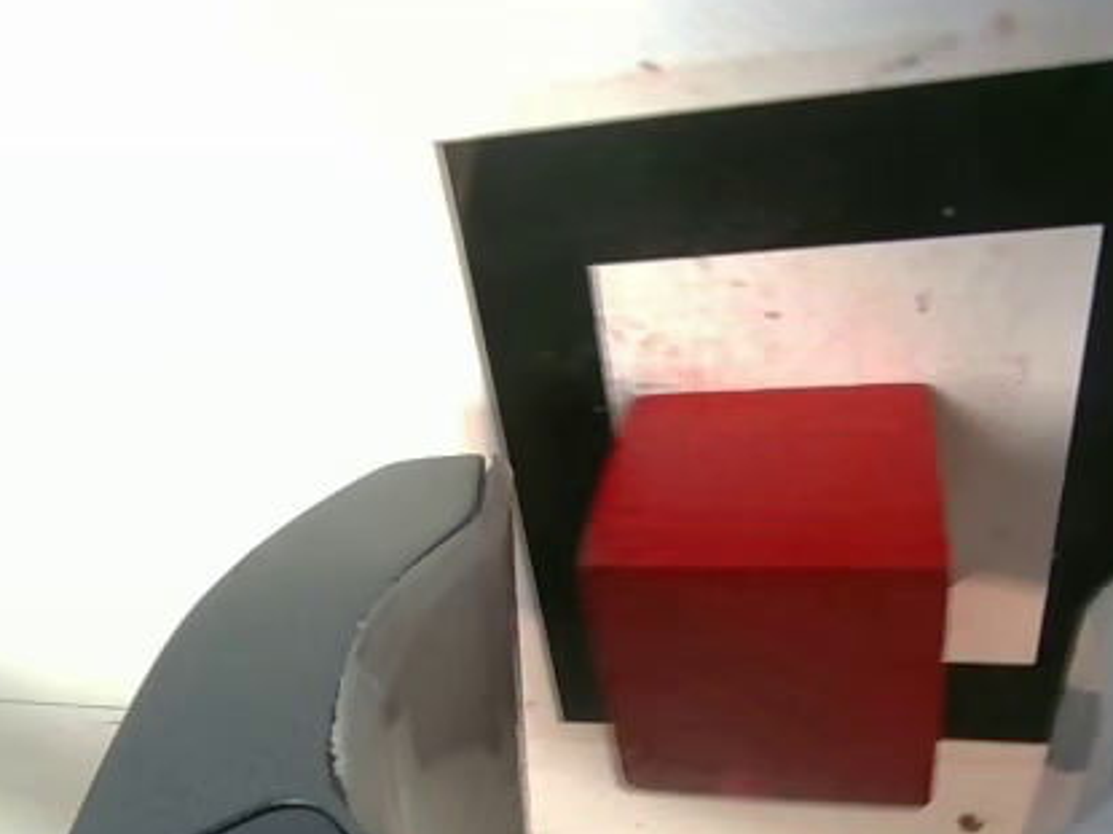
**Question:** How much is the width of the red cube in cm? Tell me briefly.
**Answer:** Around 4.0 centimetres, I'd say.

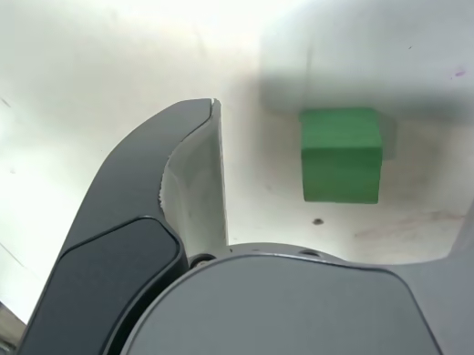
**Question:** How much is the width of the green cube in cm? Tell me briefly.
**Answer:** Around 3.9 centimetres, I'd say.

